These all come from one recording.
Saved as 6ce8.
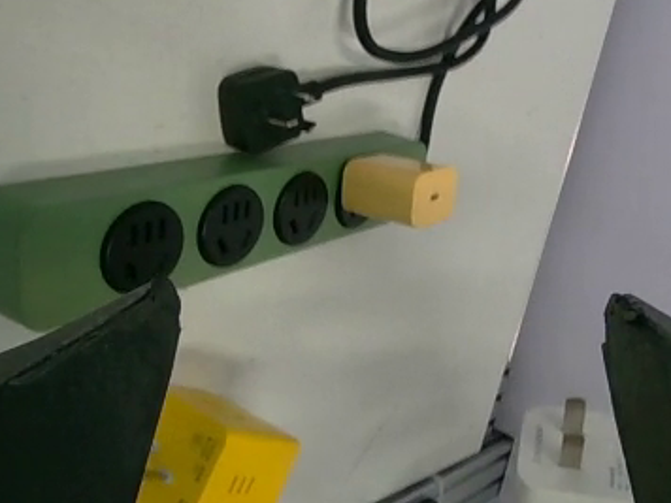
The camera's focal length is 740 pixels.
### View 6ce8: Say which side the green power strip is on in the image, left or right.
left

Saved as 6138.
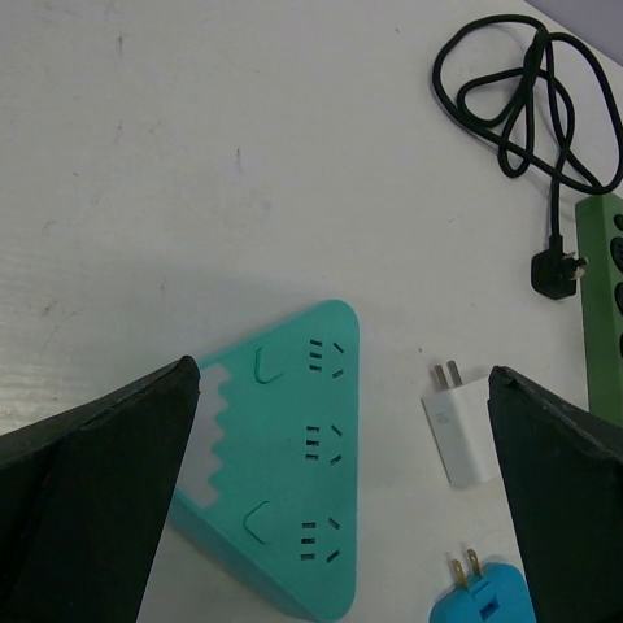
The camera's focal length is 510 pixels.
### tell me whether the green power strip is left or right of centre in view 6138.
right

